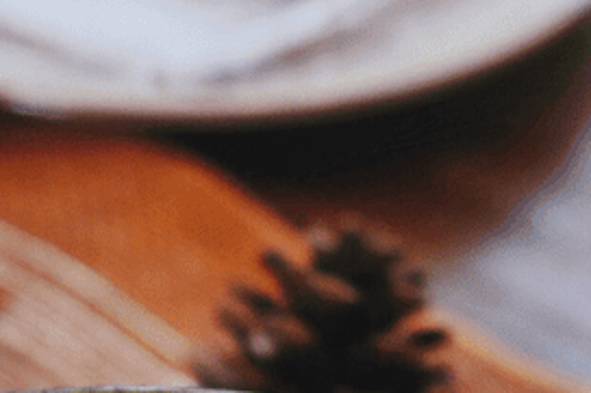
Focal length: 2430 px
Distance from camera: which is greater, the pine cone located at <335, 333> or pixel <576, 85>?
It's pixel <576, 85>.

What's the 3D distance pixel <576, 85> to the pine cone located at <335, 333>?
About 6.1 inches.

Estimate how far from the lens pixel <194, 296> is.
Depth: 24.7 inches.

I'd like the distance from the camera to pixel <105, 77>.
I'd estimate 26.1 inches.

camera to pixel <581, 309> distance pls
24.9 inches, roughly.

